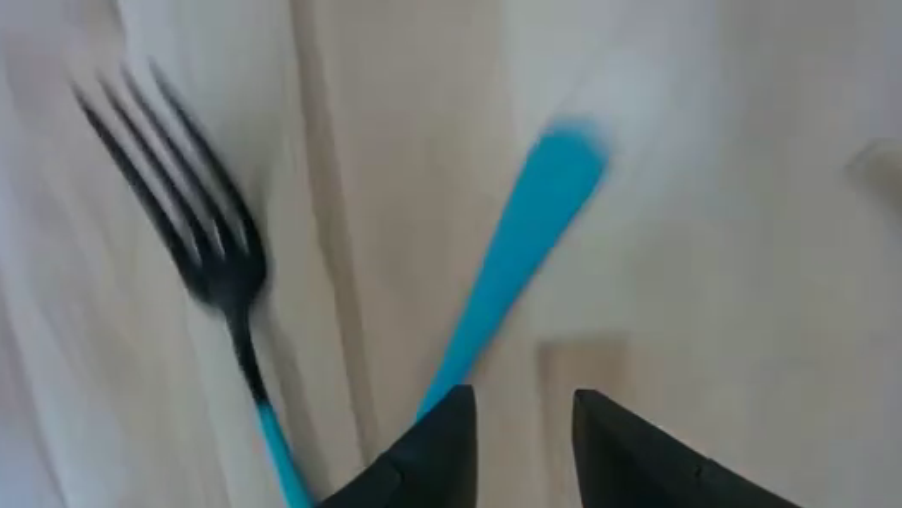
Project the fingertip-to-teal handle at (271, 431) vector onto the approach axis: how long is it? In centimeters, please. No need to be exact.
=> 3cm
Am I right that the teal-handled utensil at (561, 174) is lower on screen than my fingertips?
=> nope
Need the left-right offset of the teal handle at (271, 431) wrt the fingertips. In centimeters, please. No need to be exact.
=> left: 6cm
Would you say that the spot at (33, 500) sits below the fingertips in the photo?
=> yep
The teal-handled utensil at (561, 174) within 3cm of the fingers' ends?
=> nope
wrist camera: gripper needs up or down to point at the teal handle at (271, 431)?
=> down
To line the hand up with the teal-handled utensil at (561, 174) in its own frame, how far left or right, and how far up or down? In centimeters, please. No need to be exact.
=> right: 1cm; up: 4cm
